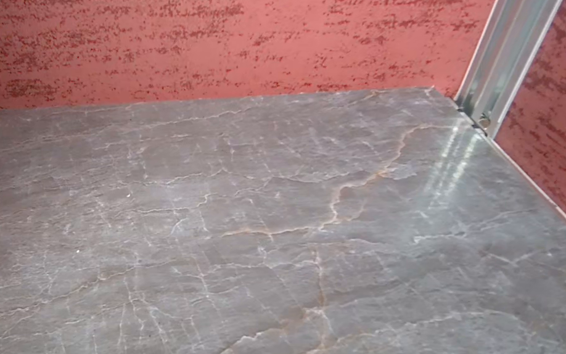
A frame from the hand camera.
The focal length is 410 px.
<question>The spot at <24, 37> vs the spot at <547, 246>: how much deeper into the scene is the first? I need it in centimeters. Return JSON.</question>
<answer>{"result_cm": 5.6}</answer>
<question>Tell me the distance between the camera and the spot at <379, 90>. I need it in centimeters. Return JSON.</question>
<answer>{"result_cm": 46.4}</answer>
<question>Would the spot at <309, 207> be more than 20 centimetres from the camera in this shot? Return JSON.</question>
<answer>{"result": true}</answer>
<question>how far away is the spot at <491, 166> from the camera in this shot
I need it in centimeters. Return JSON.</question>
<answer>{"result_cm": 37.8}</answer>
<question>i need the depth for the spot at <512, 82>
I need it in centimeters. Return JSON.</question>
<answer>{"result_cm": 48.3}</answer>
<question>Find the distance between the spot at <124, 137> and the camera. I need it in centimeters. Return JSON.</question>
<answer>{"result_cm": 35.7}</answer>
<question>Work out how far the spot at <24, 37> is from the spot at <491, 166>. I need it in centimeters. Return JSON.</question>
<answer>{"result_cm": 41.8}</answer>
